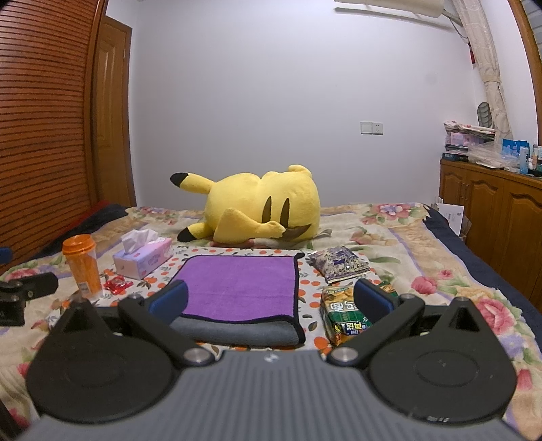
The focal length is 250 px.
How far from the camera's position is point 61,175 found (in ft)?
2.46

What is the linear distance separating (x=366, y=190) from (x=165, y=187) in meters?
1.64

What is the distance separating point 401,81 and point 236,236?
68.22 inches

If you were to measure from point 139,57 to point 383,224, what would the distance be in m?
2.35

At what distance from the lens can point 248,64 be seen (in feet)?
5.34

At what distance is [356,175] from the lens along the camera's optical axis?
1773mm

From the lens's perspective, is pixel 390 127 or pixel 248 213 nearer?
pixel 248 213

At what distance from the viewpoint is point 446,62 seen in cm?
136.6

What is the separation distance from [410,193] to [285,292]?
5.496ft

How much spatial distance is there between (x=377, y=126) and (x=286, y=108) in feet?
2.26

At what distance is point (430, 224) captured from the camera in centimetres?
87.4

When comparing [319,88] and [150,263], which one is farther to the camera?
[319,88]

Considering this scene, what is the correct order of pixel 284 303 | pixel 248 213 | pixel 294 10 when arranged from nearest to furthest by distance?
pixel 284 303, pixel 248 213, pixel 294 10

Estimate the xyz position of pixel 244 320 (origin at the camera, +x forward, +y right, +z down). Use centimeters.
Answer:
(41.6, -4.9, 17.1)

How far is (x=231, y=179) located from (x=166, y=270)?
382mm

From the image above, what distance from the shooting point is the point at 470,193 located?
4.082 ft

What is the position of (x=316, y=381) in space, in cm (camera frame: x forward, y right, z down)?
(4.6, 1.0, 3.5)

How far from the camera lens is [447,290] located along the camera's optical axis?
1.553 ft

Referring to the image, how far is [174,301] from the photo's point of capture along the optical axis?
0.11m

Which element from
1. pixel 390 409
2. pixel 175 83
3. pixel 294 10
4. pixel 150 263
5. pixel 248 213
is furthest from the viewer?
pixel 175 83

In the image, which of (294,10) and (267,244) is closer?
(267,244)

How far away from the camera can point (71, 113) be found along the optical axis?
29.48 inches

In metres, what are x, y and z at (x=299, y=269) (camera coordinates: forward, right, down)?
(0.604, 0.067, 0.113)
